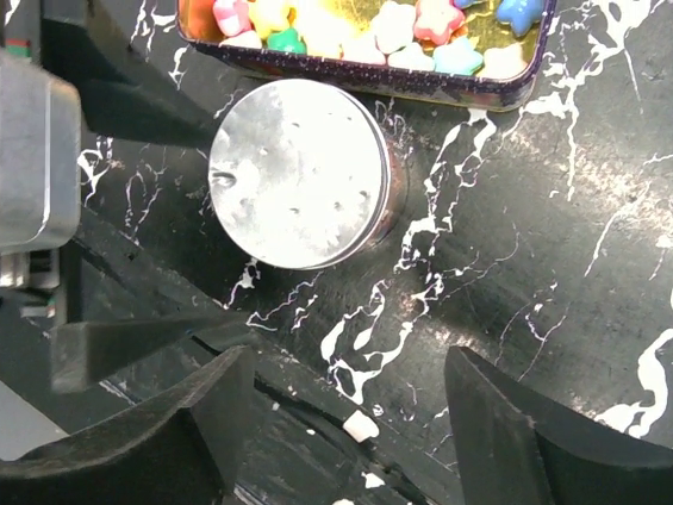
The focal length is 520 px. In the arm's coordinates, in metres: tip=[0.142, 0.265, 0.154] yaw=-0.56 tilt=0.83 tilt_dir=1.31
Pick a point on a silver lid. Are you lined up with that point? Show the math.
Silver lid: pixel (299, 166)
Spot straight below the gripper: (424, 303)
Error right in the image ≈ -0.045 m
Error up in the image ≈ 0.066 m
Image right, in the arm's axes = (cos(yaw), sin(yaw)) = (cos(-0.56), sin(-0.56)) = (0.847, -0.531)
Image up, in the arm's axes = (-sin(yaw), cos(yaw)) = (0.531, 0.847)
Move = error right × image right + error up × image up = -0.045 × (0.847, -0.531) + 0.066 × (0.531, 0.847) = (-0.003, 0.080) m
New position = tip + move = (0.142, 0.265) + (-0.003, 0.080) = (0.139, 0.345) m
Length of the move = √((-0.003)² + 0.080²) = 0.080 m
Lined up (within 0.02 m)? 0.080 ≥ 0.02, so no
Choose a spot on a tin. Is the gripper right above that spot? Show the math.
Tin: pixel (425, 86)
Spot straight below the gripper: (424, 303)
Error right in the image ≈ 0.007 m
Error up in the image ≈ 0.102 m
Image right, in the arm's axes = (cos(yaw), sin(yaw)) = (cos(-0.56), sin(-0.56)) = (0.847, -0.531)
Image up, in the arm's axes = (-sin(yaw), cos(yaw)) = (0.531, 0.847)
Move = error right × image right + error up × image up = 0.007 × (0.847, -0.531) + 0.102 × (0.531, 0.847) = (0.060, 0.083) m
New position = tip + move = (0.142, 0.265) + (0.060, 0.083) = (0.202, 0.348) m
Length of the move = √(0.060² + 0.083²) = 0.102 m
Lined up (within 0.02 m)? 0.102 ≥ 0.02, so no
